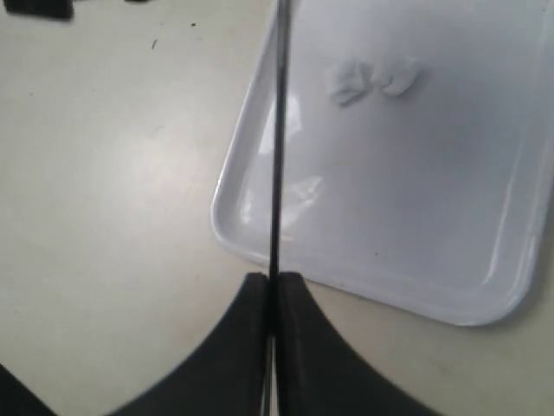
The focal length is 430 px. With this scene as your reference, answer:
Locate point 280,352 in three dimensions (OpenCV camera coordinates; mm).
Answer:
(1, 35, 93)

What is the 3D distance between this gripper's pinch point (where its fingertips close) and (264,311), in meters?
0.028

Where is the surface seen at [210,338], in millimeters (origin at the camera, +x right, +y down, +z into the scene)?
(-12, 29, 82)

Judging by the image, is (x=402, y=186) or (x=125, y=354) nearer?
(x=402, y=186)

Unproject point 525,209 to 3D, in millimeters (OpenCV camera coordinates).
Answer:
(129, 10, 222)

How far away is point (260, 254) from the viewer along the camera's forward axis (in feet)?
0.924

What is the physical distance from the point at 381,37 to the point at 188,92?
15.8 cm

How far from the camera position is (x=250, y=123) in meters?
0.311

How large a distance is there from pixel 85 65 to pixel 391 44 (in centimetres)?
29.7

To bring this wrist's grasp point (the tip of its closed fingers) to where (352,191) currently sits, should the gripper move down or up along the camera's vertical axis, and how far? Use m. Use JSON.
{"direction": "up", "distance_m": 0.030}

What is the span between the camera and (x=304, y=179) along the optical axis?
0.933ft

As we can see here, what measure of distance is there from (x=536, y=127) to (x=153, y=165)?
0.267 meters

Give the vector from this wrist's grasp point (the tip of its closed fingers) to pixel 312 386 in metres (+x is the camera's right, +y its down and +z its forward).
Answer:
(0.006, -0.002, -0.054)

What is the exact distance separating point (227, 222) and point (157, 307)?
8.2cm

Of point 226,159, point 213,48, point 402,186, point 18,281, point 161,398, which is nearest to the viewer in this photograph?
point 161,398

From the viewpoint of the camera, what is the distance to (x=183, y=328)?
299 millimetres

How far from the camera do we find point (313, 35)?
309 mm

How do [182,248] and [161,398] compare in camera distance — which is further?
[182,248]

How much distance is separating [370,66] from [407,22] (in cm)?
3.5

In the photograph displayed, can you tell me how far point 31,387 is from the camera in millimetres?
347

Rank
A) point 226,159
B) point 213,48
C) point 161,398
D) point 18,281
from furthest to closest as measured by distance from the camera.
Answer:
point 18,281 → point 213,48 → point 226,159 → point 161,398

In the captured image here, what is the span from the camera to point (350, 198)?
267 mm

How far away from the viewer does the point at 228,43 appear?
1.127 ft

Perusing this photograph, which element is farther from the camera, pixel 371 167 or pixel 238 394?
pixel 371 167

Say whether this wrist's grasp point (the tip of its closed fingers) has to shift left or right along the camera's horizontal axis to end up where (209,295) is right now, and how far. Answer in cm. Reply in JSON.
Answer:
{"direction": "left", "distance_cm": 4.6}

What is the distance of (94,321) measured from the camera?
1.100 feet

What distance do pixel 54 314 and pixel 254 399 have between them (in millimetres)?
352
